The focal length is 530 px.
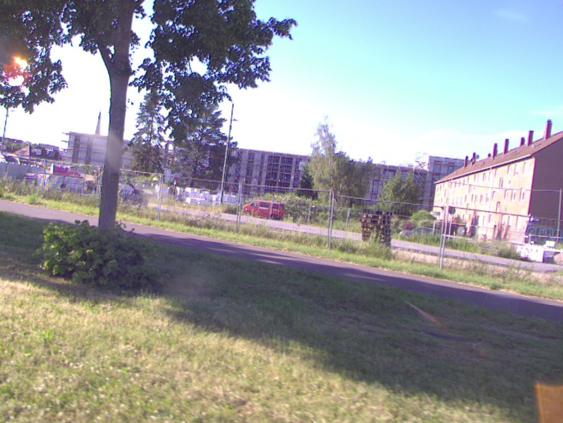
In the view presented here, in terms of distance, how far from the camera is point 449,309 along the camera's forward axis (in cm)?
968

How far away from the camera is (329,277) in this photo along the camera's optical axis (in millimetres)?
11407

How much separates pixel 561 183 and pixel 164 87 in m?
54.9

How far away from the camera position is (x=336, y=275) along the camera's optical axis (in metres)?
11.8

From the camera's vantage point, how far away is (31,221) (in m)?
14.1

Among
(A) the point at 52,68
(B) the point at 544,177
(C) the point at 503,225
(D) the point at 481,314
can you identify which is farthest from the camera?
(C) the point at 503,225

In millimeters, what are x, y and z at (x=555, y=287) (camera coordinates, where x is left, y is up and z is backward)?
(-7126, -1923, -14835)

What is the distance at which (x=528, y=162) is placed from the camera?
57.9 m

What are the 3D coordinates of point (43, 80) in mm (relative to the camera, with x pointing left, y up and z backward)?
(4275, 2269, -8968)

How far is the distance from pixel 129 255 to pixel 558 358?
18.8 ft

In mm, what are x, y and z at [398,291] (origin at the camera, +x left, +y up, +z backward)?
(-2235, -1497, -10621)

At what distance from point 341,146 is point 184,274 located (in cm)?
6310

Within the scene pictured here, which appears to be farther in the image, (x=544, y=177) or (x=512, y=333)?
(x=544, y=177)

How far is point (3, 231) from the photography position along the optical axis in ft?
38.4

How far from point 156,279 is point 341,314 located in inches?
110

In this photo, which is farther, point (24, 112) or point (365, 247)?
point (365, 247)

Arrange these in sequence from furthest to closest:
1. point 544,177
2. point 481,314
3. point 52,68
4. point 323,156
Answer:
point 323,156, point 544,177, point 481,314, point 52,68

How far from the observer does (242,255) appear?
546 inches

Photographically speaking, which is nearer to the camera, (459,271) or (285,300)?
(285,300)

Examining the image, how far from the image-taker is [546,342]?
827 centimetres

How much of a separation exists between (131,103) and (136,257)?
7.62 ft

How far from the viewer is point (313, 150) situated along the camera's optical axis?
6999 centimetres

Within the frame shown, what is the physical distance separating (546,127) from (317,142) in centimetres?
2614
